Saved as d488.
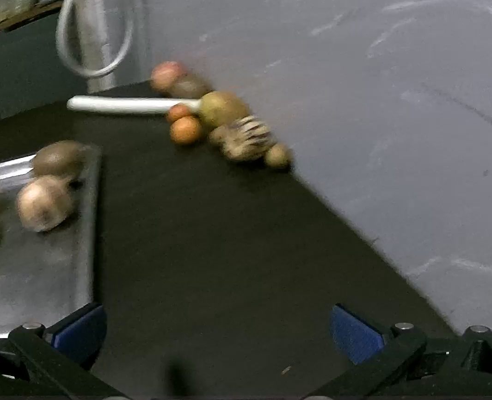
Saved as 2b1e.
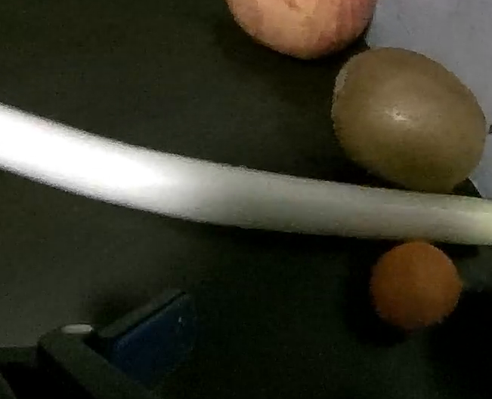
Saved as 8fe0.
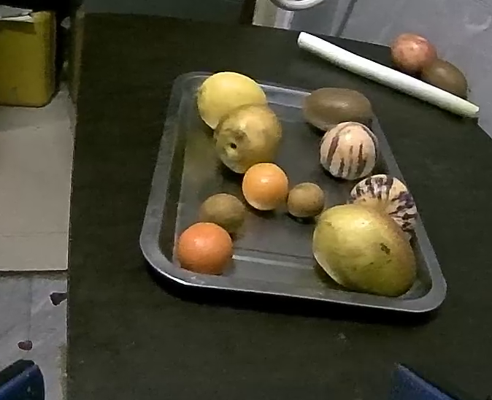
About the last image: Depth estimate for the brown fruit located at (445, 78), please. The camera is 660 mm from the brown fruit located at (445, 78).
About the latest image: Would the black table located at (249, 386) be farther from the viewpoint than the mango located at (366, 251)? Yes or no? No
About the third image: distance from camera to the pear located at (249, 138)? About 402 mm.
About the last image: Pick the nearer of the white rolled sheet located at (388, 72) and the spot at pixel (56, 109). Going with the white rolled sheet located at (388, 72).
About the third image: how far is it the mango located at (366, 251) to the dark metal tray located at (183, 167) Just about 175 mm.
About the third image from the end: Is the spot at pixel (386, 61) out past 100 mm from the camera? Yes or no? Yes
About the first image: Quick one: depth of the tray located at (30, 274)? Maybe 247 mm.
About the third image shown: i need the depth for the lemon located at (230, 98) It's roughly 453 mm from the lens.
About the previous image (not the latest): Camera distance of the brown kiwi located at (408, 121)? Depth: 198 mm.
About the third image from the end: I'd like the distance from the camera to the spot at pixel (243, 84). 426 mm from the camera.
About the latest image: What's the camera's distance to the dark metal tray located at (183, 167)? It's 434 mm away.
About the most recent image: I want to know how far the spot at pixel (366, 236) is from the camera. I'd estimate 324 mm.
